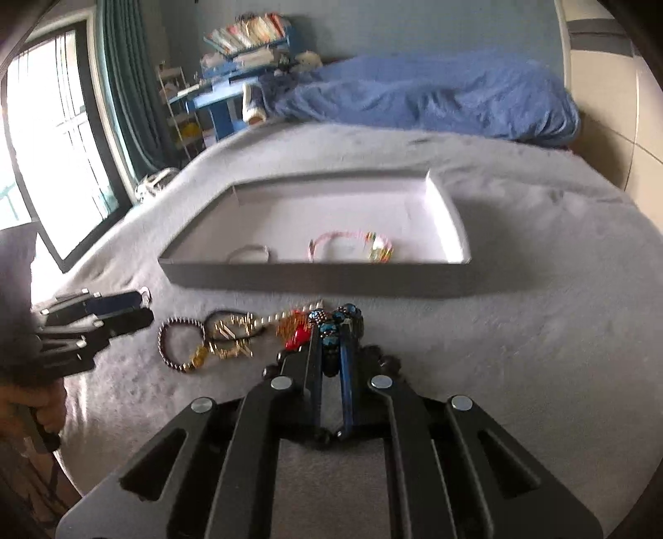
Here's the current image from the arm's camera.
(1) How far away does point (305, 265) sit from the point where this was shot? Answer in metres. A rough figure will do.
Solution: That's 0.19 m.
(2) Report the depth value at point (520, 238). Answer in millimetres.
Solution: I'd say 233 mm.
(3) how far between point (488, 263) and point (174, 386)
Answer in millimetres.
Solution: The distance is about 294 mm.
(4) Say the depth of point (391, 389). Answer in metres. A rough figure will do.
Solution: Around 0.07 m.
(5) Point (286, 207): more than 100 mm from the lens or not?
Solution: Yes.
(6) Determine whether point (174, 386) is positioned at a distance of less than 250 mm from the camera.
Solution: Yes.
